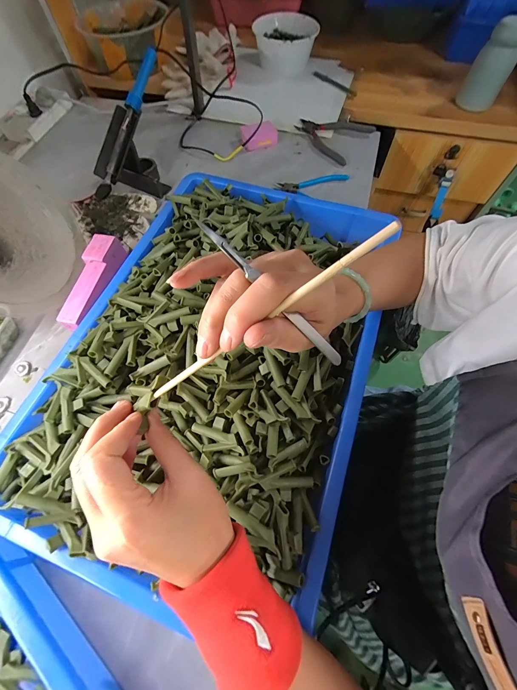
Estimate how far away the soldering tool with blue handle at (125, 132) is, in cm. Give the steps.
Edge pixels: (152, 48), (103, 198)
Real span across the view ≈ 29.7 cm
Span in the image = sqrt((152 - 103)^2 + (198 - 48)^2) = 158 px
Focal length ≈ 290 px
Depth = focal length * real span / span in the image = 290 * 29.7 / 158 = 54.5 cm
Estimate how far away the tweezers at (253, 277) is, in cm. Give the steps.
Edge pixels: (199, 222), (341, 363)
Real span across the view ≈ 12.7 cm
Span in the image = sqrt((341 - 199)^2 + (363 - 222)^2) = 200 px
Depth = focal length * real span / span in the image = 290 * 12.7 / 200 = 18.4 cm
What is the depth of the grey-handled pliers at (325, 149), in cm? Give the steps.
Edge pixels: (296, 128), (375, 129)
Real span across the view ≈ 18.6 cm
Span in the image = sqrt((375 - 296)^2 + (129 - 128)^2) = 79 px
Depth = focal length * real span / span in the image = 290 * 18.6 / 79 = 68.3 cm
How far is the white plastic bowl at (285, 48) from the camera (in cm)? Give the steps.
Edge pixels: (252, 30), (320, 30)
Real span across the view ≈ 18.7 cm
Span in the image = 320 - 252 = 68 px
Depth = focal length * real span / span in the image = 290 * 18.7 / 68 = 79.8 cm
